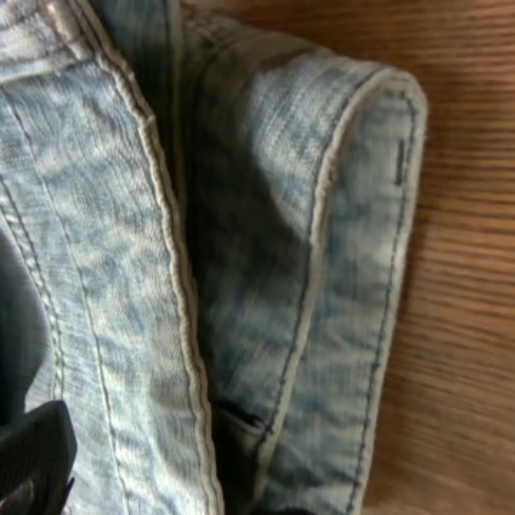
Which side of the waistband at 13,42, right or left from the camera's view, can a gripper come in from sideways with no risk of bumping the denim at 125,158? Left.
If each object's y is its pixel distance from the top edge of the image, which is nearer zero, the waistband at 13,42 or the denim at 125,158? The waistband.
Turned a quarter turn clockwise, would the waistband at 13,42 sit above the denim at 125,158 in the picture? Yes.
